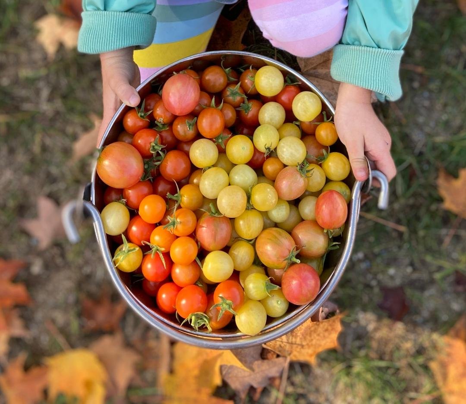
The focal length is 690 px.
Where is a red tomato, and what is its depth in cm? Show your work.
Pixel: (120, 165)
Opposite edges: (99, 156), (141, 175)
Size in pixels = sqrt((141 - 99)^2 + (175 - 156)^2) = 46 px
True size: about 3.9 cm
Depth = focal length * true size / size in pixels = 690 * 3.9 / 46 = 58.5 cm
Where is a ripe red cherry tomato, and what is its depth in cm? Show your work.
Pixel: (180, 94)
Opposite edges: (176, 114), (184, 74)
Size in pixels = sqrt((184 - 176)^2 + (114 - 74)^2) = 41 px
True size: about 3.5 cm
Depth = focal length * true size / size in pixels = 690 * 3.5 / 41 = 58.9 cm
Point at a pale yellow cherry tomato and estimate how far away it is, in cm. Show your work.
Pixel: (115, 218)
Opposite edges: (114, 235), (116, 202)
Size in pixels = sqrt((116 - 114)^2 + (235 - 202)^2) = 33 px
True size: about 2.8 cm
Depth = focal length * true size / size in pixels = 690 * 2.8 / 33 = 58.5 cm
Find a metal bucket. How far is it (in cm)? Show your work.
Pixel: (149, 302)
Opposite edges: (186, 57), (242, 346)
Size in pixels = sqrt((242 - 186)^2 + (346 - 57)^2) = 294 px
True size: about 24.4 cm
Depth = focal length * true size / size in pixels = 690 * 24.4 / 294 = 57.3 cm
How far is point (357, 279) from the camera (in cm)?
77.0
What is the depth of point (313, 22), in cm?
58.6
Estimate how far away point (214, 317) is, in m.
0.576
